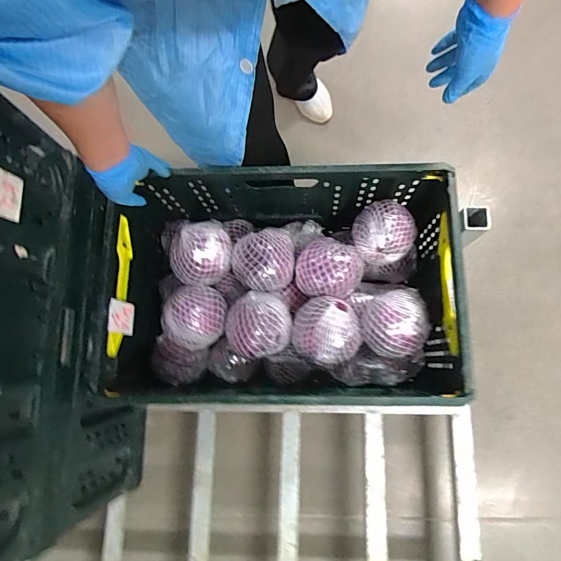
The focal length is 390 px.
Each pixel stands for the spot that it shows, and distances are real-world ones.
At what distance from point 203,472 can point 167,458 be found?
0.624ft

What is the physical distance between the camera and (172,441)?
3.388 ft

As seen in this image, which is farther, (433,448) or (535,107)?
(535,107)

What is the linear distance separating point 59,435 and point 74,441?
4.7cm

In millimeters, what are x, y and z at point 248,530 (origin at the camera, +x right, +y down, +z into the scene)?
(-76, 615, 960)

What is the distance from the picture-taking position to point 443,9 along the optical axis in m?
1.248

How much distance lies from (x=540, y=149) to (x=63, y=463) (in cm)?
138.5

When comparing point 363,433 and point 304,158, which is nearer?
point 363,433

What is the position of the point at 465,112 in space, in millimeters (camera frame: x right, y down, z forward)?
(562, -508, 1153)

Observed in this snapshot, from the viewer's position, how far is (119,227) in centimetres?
71.4

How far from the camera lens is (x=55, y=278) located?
602 mm

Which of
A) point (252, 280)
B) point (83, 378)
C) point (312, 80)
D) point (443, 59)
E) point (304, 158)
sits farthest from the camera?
point (304, 158)

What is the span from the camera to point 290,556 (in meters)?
0.814

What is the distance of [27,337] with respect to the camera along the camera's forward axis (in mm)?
541

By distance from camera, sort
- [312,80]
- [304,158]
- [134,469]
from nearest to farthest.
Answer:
[134,469]
[312,80]
[304,158]

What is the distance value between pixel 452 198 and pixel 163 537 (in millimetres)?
997

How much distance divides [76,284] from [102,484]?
38.9 centimetres

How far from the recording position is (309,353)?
0.716m

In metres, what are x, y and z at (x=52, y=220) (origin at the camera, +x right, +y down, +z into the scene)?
(-0.340, -0.090, 0.599)

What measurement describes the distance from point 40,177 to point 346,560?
1.025 metres

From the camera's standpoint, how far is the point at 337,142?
1169 mm

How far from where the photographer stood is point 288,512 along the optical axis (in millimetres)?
828

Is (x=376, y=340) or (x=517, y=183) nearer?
(x=376, y=340)
